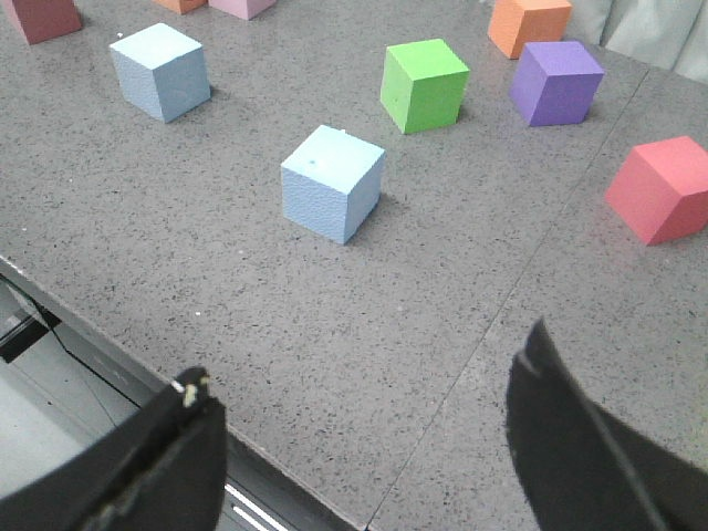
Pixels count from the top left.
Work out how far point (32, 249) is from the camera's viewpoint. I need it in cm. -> roughly 42.0 centimetres
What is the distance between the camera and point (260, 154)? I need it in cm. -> roughly 51.1 centimetres
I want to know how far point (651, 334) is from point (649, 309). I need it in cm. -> roughly 2.4 centimetres
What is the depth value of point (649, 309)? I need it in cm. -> roughly 42.6 centimetres
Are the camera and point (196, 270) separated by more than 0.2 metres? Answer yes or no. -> yes
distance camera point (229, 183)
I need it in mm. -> roughly 484 millimetres
